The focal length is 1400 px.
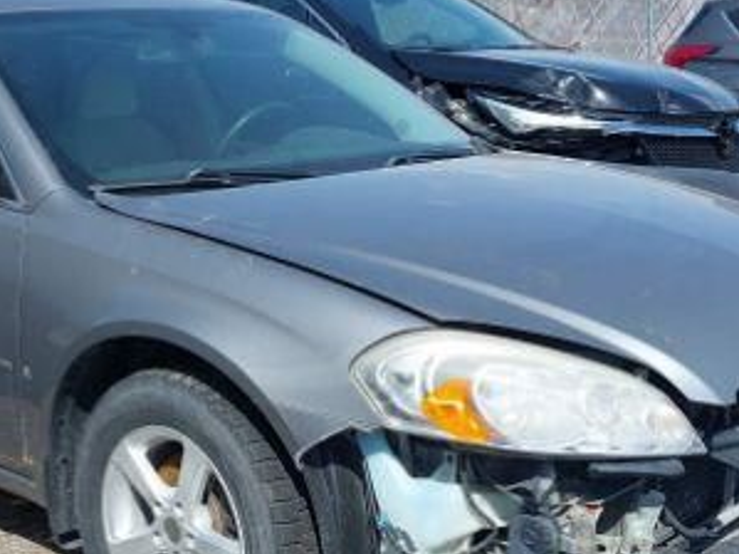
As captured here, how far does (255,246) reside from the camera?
321 cm

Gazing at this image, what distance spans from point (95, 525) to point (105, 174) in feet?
2.97

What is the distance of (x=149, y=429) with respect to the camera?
3.31 metres

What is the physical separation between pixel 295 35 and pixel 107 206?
1.41 m

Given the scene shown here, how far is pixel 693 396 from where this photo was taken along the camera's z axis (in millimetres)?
2882

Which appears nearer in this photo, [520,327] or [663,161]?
[520,327]

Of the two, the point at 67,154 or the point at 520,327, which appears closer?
the point at 520,327

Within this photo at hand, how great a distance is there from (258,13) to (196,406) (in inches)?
77.4

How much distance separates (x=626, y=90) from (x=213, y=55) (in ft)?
12.4

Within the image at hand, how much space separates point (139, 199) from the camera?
11.5ft

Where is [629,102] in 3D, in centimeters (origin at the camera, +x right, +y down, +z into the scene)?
(135, -91, 753)

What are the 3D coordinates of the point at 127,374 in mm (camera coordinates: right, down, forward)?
(-602, 242, 3453)

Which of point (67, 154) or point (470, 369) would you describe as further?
point (67, 154)

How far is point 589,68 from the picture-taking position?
7716 millimetres

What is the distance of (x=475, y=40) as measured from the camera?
323 inches

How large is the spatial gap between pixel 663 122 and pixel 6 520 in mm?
4558

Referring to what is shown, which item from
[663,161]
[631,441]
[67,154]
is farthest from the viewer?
[663,161]

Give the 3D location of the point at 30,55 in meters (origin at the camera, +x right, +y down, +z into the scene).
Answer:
(-0.95, -0.62, 3.91)

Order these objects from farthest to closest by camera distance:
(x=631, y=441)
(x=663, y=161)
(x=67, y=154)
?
(x=663, y=161) > (x=67, y=154) > (x=631, y=441)

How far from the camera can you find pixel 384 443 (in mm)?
2943

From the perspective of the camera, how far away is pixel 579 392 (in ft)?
9.40

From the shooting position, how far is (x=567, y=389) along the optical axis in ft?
9.40

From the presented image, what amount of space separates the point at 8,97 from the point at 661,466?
1.98 metres
